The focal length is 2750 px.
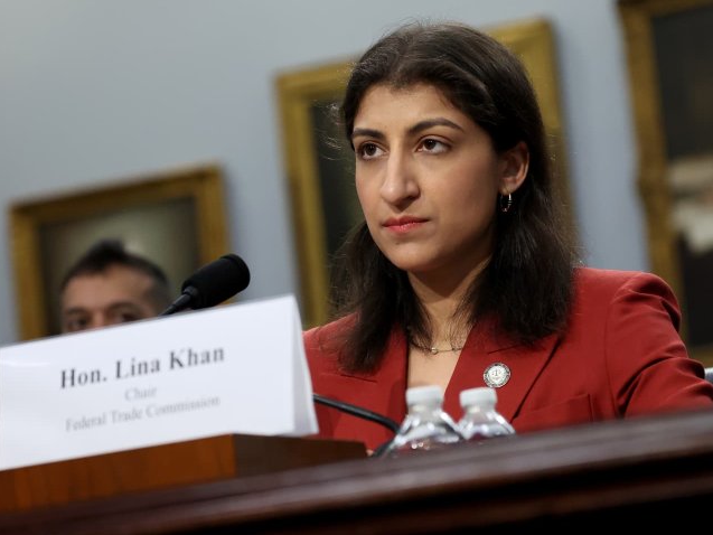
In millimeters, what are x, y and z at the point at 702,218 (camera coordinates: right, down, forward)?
(1498, -211, 11911)

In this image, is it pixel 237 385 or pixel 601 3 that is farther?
pixel 601 3

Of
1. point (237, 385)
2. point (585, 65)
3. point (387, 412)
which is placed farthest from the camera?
point (585, 65)

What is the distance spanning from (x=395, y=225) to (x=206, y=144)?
7.82 m

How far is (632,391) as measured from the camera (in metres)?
5.64

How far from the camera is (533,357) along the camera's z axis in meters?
5.94

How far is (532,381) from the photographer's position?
582cm

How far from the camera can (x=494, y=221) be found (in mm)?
6541

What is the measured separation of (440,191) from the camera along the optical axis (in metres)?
5.99

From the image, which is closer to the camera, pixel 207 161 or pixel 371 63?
pixel 371 63

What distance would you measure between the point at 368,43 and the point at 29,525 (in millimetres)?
10026

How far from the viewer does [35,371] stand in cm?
411

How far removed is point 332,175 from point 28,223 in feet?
6.31

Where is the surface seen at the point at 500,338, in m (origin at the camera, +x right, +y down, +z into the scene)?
(0.32, 0.16, 6.08)

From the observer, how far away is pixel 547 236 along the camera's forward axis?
253 inches

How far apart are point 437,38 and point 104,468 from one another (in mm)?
2831

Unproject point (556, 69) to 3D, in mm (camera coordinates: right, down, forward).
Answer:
(900, -888, 12366)

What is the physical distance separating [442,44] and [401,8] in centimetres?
683

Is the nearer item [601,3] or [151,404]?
[151,404]

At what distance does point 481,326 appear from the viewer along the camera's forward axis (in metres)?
6.19

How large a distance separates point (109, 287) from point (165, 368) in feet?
20.5

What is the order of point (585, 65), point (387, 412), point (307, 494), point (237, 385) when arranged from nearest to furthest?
point (307, 494) < point (237, 385) < point (387, 412) < point (585, 65)

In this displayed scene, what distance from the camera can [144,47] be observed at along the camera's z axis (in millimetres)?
13969
